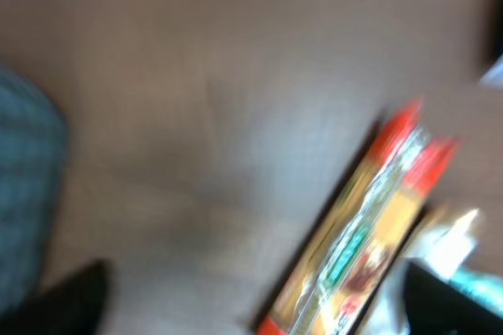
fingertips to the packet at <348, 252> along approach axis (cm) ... 15.2
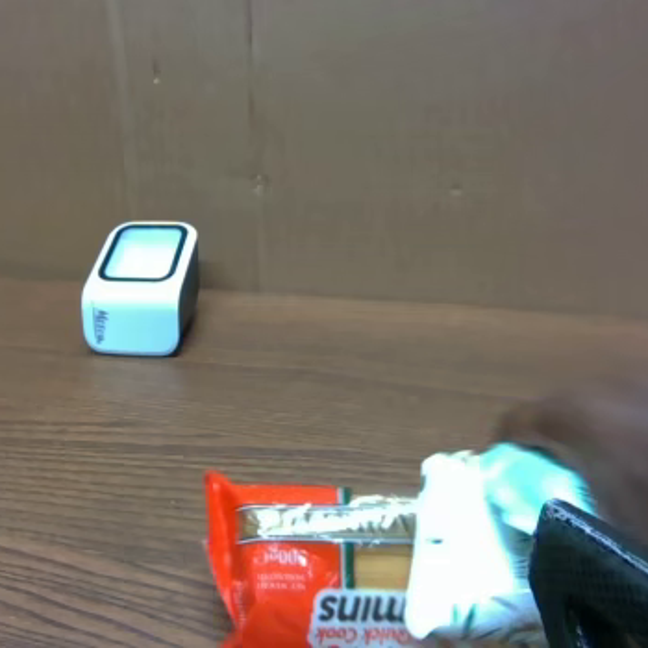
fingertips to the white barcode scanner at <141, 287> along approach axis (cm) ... 41.2
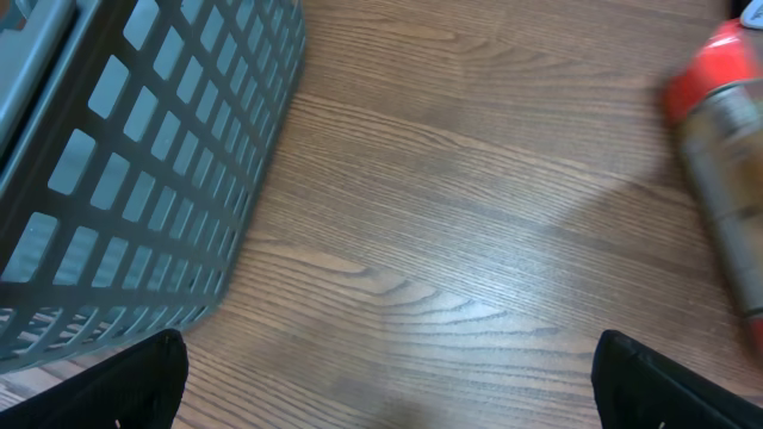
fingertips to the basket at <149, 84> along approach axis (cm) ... 12.2
